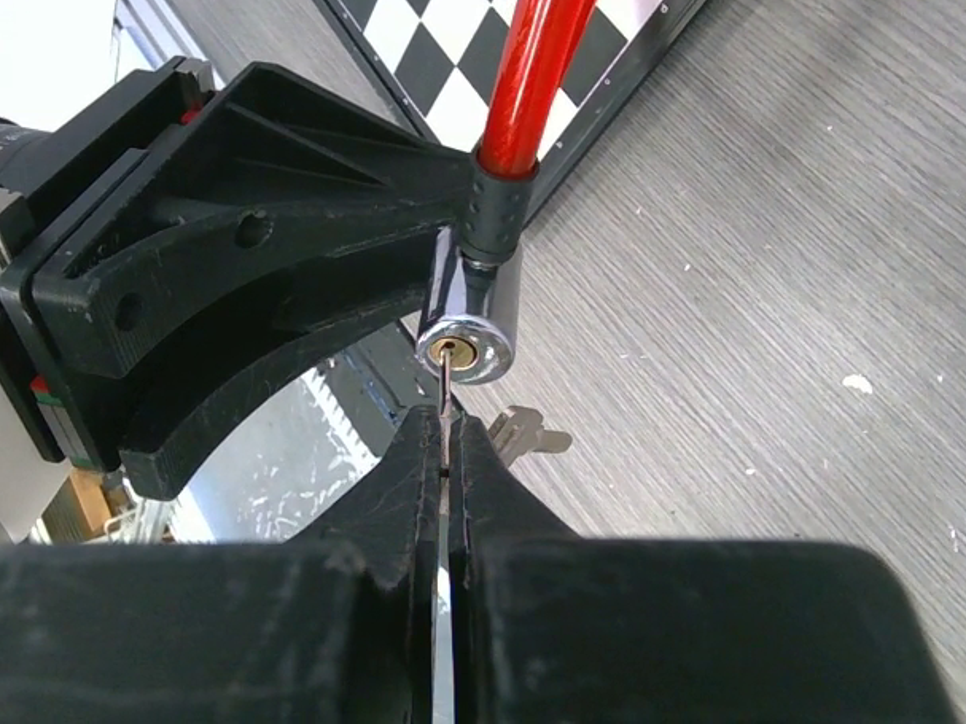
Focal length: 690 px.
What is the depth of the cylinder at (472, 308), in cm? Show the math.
True size: about 3.0 cm
Opposite edges: (458, 381), (482, 263)
Apparent size = sqrt((482 - 458)^2 + (381 - 263)^2) = 120 px
Depth = focal length * true size / apparent size = 690 * 3.0 / 120 = 17.2 cm
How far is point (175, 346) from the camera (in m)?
0.175
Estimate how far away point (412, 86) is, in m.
0.374
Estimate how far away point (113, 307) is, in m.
0.128
